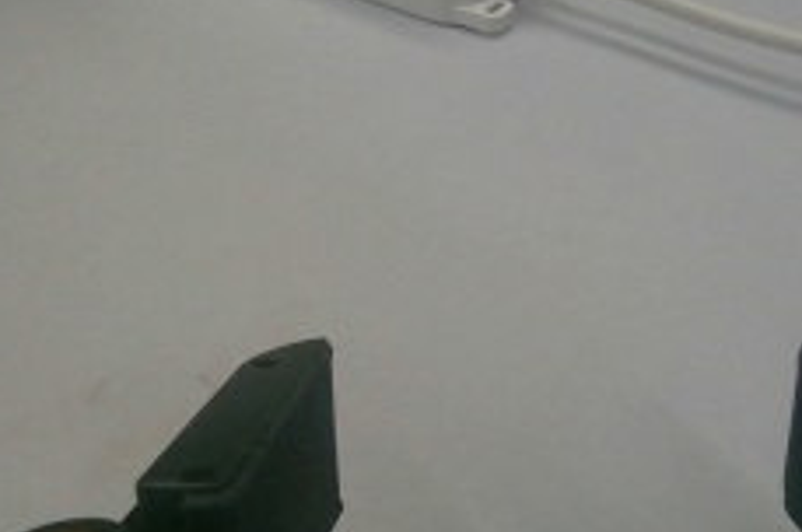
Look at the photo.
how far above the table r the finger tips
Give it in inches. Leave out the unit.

1.9

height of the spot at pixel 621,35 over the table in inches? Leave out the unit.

0.0

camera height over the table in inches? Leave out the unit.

5.4

